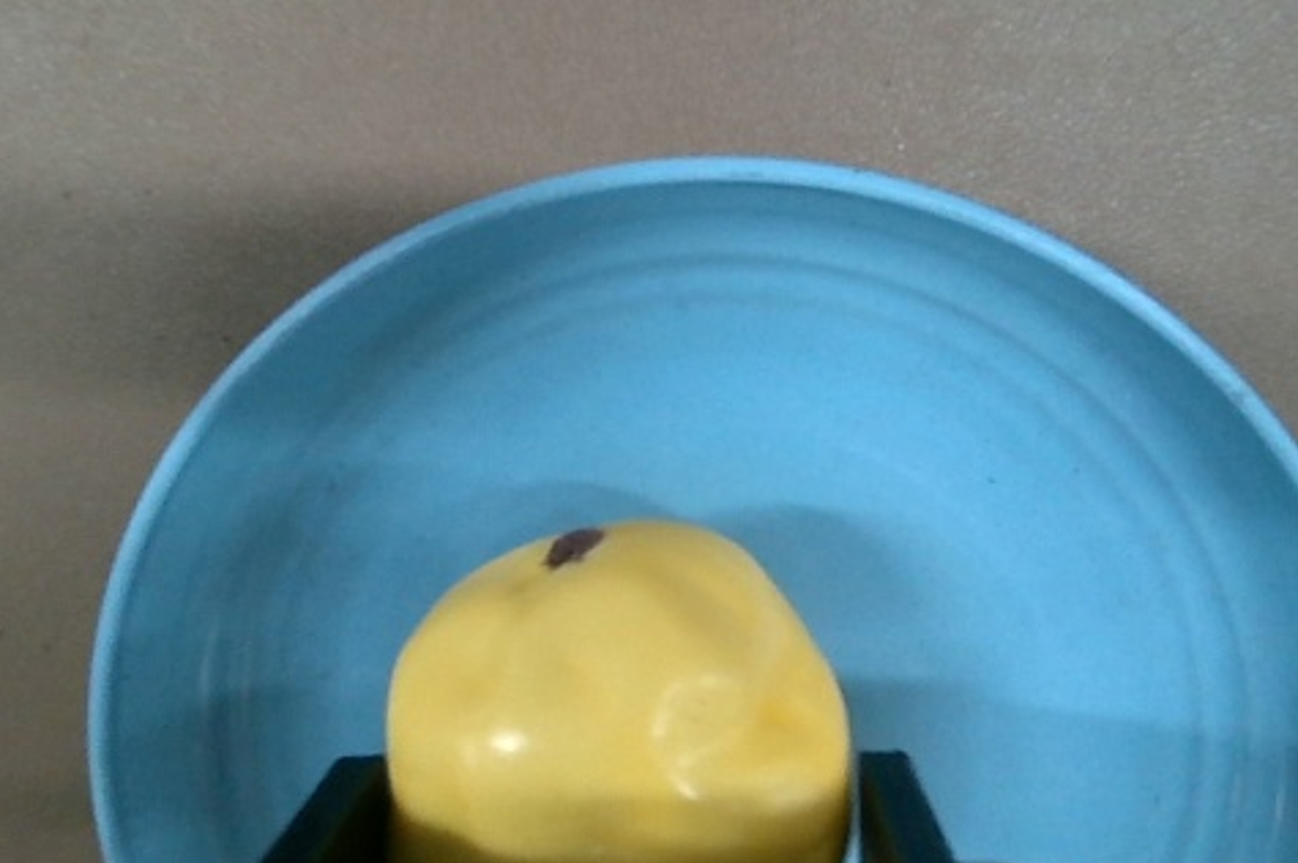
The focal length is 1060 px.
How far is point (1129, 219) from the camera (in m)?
0.160
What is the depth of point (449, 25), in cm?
16.2
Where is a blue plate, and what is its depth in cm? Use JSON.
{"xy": [908, 449], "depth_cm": 16.2}
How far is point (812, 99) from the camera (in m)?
0.160
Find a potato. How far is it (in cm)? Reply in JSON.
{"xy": [621, 776], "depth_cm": 12.5}
